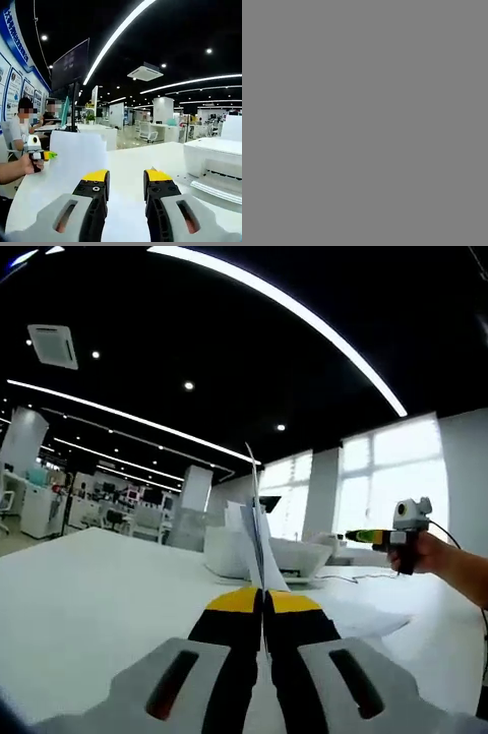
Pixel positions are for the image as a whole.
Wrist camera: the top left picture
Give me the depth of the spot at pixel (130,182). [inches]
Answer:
~13.4in
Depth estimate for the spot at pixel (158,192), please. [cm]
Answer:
~6.4cm
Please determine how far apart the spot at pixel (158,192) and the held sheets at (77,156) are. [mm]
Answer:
~286mm
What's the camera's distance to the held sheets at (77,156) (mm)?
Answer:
~294mm
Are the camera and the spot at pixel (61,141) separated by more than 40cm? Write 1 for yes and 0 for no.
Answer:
0
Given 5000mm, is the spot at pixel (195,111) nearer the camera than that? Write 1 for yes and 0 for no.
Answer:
1
